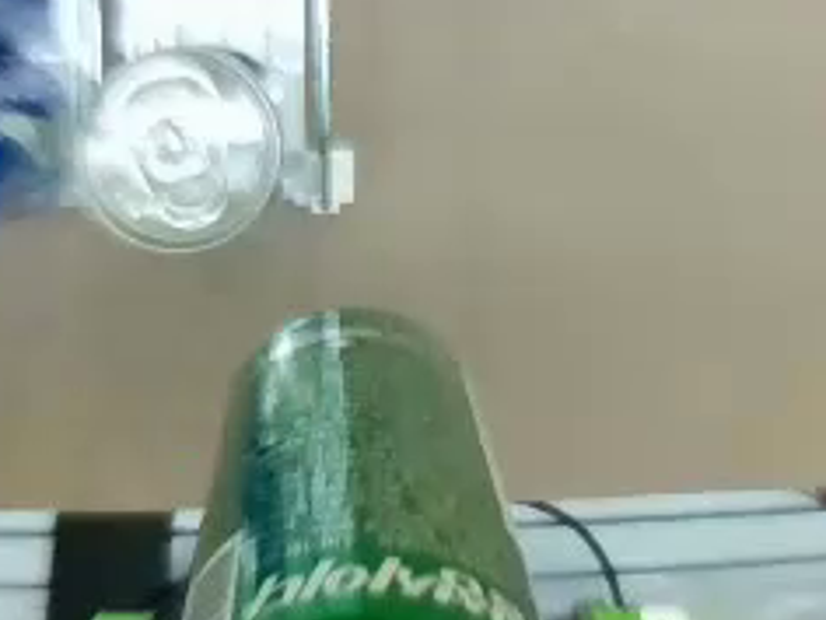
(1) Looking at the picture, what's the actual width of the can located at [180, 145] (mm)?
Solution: Close to 51 millimetres.
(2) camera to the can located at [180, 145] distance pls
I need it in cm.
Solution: Approximately 30.9 centimetres.
